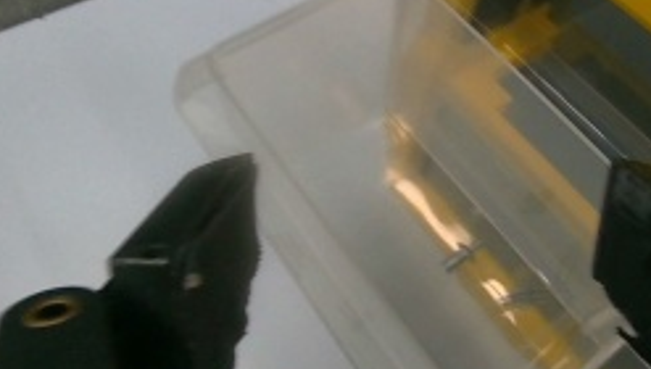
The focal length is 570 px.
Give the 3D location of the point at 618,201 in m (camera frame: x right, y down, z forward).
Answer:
(0.049, 0.003, 0.092)

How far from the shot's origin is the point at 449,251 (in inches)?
12.86

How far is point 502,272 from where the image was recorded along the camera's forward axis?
0.301 metres

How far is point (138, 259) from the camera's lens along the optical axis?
2.81 inches

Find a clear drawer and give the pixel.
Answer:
[394, 183]

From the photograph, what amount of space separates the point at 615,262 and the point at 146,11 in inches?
15.81

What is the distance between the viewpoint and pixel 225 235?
85mm

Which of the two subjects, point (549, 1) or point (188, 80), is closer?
point (188, 80)

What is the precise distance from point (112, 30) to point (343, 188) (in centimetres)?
20.7

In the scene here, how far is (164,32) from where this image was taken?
0.415m

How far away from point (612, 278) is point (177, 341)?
70mm

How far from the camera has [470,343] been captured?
1.010ft

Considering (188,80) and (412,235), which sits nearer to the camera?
(188,80)

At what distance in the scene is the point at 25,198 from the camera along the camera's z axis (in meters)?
0.350

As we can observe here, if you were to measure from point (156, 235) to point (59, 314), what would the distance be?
14mm

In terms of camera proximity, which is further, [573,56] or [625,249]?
[573,56]

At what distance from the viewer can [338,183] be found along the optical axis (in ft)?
1.167

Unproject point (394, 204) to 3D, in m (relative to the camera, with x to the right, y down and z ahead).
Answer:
(0.043, 0.012, 0.348)
